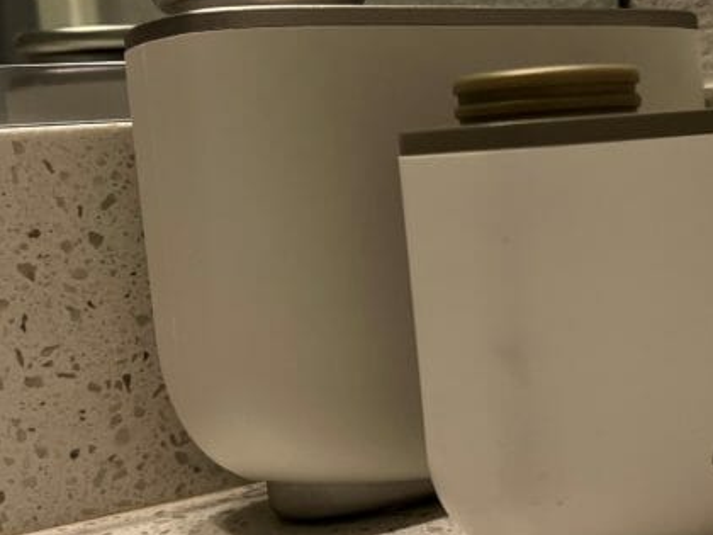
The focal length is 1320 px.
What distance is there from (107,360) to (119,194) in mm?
62

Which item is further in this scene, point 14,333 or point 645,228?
point 14,333

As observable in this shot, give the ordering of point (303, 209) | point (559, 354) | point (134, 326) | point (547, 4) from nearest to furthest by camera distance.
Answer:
point (559, 354), point (303, 209), point (134, 326), point (547, 4)

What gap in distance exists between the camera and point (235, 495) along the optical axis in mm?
522

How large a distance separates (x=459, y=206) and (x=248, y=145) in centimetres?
10

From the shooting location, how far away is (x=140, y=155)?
446 mm

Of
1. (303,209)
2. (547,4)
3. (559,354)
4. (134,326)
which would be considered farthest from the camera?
(547,4)

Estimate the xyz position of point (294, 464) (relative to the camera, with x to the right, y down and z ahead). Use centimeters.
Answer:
(-2, 6, 43)

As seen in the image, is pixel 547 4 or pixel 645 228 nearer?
pixel 645 228

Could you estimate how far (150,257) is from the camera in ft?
1.50

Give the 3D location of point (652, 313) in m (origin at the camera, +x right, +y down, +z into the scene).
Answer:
(0.08, 0.01, 0.34)

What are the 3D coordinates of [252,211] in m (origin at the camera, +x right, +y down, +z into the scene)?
(-0.03, -0.02, 0.42)

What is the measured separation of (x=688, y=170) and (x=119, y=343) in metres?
0.24

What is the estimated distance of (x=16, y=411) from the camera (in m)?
0.49

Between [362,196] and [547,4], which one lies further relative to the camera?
[547,4]

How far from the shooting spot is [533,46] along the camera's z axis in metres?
0.46

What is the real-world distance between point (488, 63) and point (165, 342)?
0.14 meters

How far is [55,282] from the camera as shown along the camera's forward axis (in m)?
0.49

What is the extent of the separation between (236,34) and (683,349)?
0.17 m

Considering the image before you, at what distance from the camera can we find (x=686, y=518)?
14.1 inches

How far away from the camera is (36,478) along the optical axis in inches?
19.4

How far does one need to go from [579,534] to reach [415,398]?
10 centimetres

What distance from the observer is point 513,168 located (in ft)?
1.10
